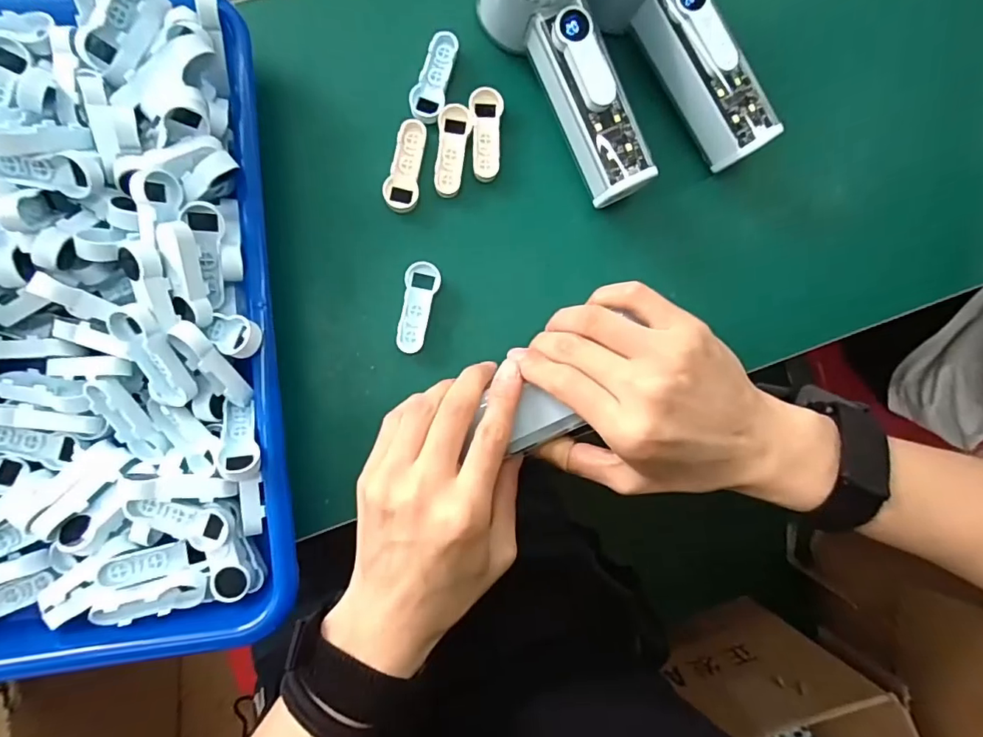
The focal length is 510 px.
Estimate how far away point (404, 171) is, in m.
0.28
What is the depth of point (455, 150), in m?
0.29
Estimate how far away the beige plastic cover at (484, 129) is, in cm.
29.0
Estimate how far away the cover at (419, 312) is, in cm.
28.4
